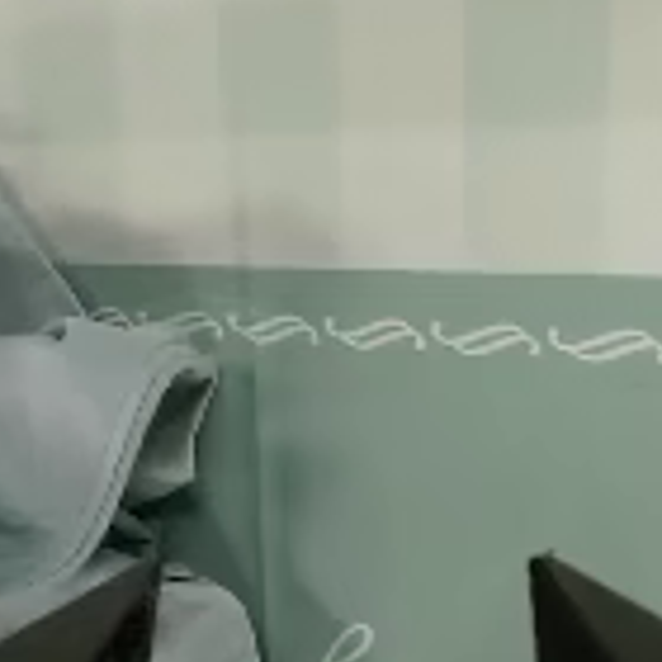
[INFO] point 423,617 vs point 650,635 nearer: point 650,635
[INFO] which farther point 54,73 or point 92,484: point 54,73
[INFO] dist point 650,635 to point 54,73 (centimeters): 28.1
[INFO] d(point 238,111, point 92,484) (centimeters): 12.1
